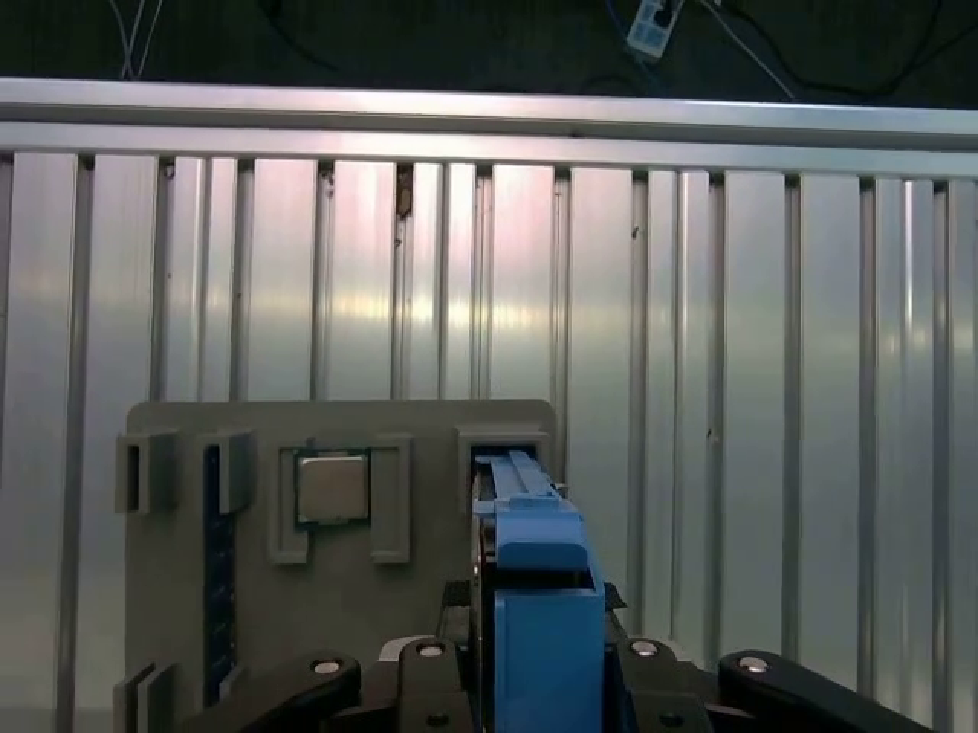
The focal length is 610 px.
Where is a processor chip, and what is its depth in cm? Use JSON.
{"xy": [332, 489], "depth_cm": 28.2}
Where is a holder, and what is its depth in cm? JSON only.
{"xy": [185, 613], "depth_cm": 28.7}
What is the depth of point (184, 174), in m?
0.30
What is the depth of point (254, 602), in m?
0.29
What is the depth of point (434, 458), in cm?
29.2
